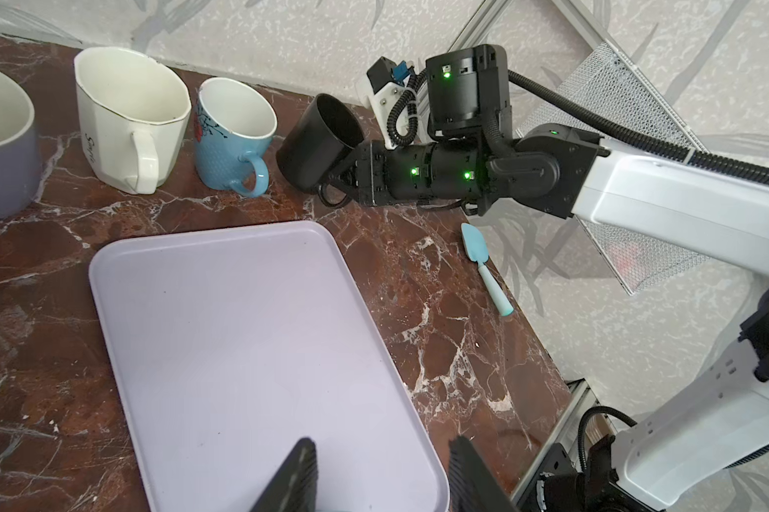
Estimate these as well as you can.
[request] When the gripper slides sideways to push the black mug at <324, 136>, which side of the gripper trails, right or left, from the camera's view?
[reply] Right.
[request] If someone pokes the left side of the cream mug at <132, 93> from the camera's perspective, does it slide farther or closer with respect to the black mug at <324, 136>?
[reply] Closer.
